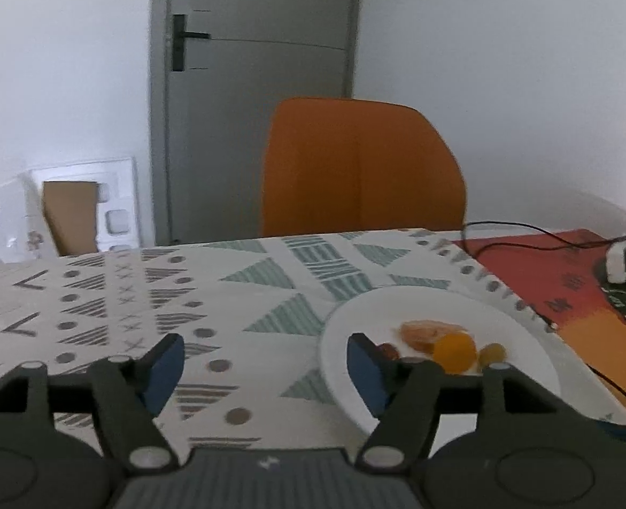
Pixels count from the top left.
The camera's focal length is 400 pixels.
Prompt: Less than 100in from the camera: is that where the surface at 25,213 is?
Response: Yes.

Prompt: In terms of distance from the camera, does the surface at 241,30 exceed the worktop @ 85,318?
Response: Yes.

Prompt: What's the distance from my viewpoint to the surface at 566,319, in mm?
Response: It's 434mm away.

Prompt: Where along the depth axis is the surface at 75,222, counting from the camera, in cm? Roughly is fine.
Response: Close to 143cm.

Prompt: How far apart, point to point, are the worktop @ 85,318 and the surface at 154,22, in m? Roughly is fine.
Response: Roughly 1.39m.

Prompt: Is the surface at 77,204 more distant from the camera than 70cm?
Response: Yes.

